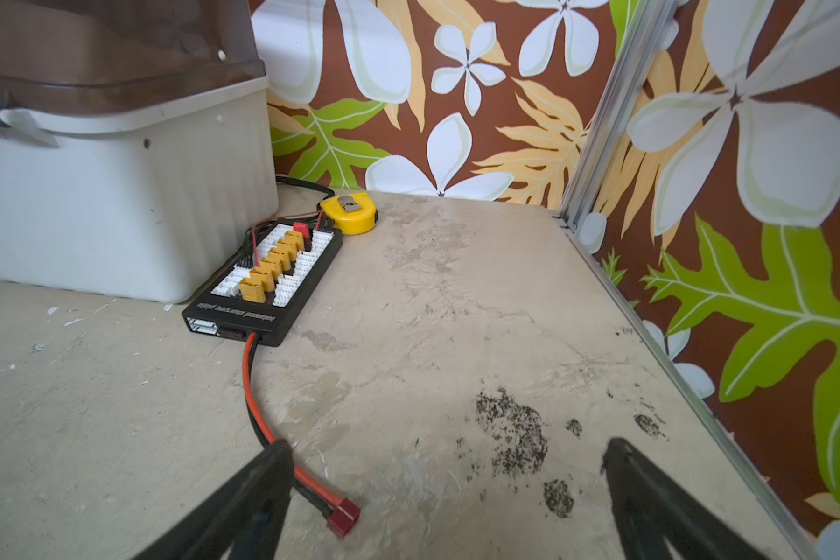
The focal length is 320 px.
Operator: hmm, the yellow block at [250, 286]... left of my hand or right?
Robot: left
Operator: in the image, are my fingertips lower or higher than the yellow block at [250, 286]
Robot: lower
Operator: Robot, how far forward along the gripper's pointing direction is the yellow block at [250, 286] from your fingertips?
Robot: approximately 15.4 cm
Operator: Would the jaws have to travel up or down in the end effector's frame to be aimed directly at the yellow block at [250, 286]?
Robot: down
